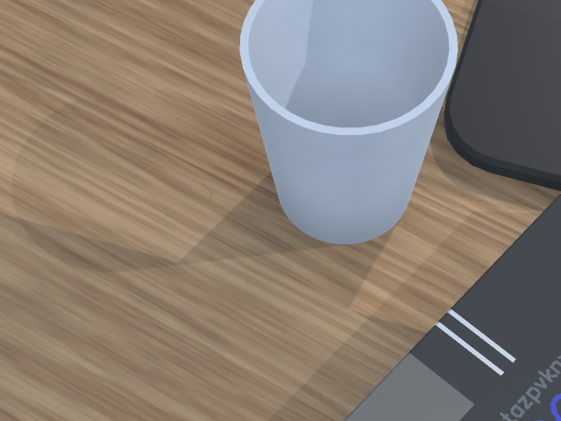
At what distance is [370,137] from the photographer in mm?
560

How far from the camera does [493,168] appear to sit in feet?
2.149

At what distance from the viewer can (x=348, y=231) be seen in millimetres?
633

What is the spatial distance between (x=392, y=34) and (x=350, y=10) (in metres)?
0.018

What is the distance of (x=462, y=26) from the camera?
0.697 meters

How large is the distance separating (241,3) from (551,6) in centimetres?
13.1

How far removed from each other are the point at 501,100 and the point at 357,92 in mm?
62

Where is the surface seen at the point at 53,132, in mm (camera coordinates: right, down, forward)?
(-93, -32, 674)

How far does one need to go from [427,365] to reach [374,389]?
0.020 metres

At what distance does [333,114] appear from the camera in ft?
2.160

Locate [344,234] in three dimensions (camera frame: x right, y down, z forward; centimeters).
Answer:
(2.5, 0.9, 63.6)

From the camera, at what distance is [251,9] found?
584mm

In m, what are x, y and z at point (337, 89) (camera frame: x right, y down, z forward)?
(0.022, -0.048, 0.647)

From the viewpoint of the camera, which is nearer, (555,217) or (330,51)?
(555,217)

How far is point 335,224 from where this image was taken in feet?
2.059

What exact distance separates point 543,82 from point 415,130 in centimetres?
11.9

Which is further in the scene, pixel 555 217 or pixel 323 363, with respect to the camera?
pixel 323 363

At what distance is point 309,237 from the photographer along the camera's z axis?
64.7 cm

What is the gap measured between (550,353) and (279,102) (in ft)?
0.492

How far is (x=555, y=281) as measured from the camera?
56.4 cm
